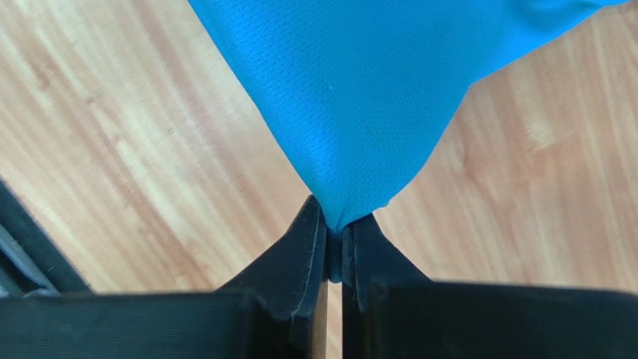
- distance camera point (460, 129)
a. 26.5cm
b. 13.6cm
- a. 26.5cm
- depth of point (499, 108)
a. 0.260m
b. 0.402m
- a. 0.260m
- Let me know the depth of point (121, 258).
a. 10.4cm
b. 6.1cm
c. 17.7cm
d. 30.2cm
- d. 30.2cm
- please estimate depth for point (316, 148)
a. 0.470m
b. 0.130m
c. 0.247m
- b. 0.130m
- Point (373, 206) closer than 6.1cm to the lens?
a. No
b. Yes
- a. No
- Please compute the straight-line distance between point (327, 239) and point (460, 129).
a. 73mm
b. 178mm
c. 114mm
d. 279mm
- b. 178mm
